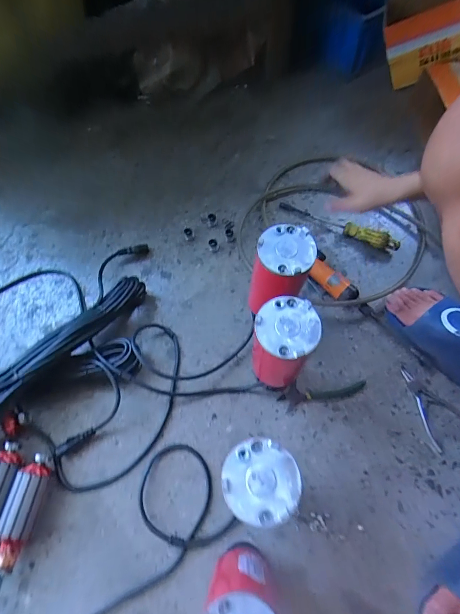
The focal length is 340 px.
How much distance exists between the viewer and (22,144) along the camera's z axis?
0.957 meters

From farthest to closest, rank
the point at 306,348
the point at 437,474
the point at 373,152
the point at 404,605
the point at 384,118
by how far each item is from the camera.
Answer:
the point at 384,118 → the point at 373,152 → the point at 437,474 → the point at 404,605 → the point at 306,348

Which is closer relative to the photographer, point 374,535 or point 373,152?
point 374,535

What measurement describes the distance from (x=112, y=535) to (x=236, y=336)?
0.372 metres

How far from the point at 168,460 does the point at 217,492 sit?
94mm

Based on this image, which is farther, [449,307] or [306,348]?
[449,307]

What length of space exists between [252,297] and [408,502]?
39.8 centimetres

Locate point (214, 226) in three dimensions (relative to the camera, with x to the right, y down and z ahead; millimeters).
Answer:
(-35, -180, 753)

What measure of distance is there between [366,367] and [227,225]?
1.361 ft

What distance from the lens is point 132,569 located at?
1.620 ft

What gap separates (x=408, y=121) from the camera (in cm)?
83.6

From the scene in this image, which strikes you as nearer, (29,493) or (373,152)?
(29,493)

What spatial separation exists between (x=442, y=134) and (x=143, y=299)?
54.4 centimetres

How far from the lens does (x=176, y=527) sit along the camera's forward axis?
513mm

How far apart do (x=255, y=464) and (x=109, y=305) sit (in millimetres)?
399

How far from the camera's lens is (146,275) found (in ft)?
2.313

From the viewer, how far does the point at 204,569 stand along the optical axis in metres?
0.490

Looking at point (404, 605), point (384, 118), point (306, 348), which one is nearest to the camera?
point (306, 348)

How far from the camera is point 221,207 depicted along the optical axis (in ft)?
2.577

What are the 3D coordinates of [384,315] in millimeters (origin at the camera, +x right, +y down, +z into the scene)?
(303, 16, 661)

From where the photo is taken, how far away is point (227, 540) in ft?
1.665

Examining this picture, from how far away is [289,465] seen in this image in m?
0.327

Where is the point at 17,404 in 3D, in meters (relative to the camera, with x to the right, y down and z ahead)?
(-0.367, 0.169, 0.583)
